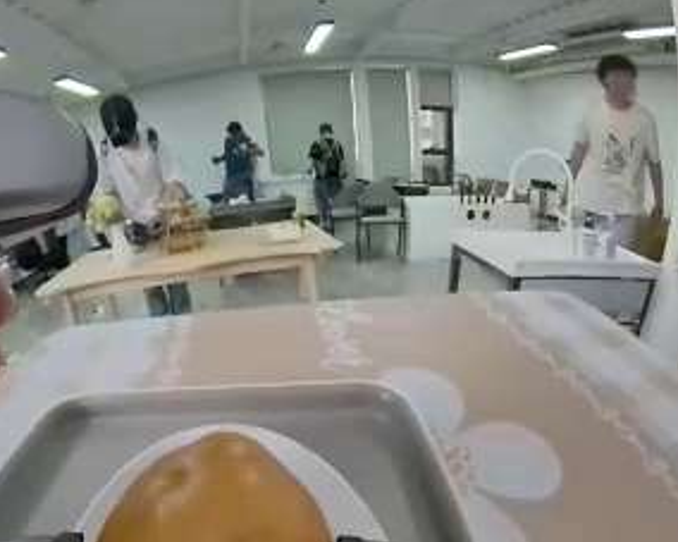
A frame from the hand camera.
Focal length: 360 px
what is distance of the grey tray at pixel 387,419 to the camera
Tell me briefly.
Looks like 0.21 m.
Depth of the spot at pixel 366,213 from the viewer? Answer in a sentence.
It's roughly 4.29 m from the lens.
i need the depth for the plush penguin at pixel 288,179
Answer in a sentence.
I can't find the plush penguin in this picture.
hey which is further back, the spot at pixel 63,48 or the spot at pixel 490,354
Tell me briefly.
Probably the spot at pixel 63,48.
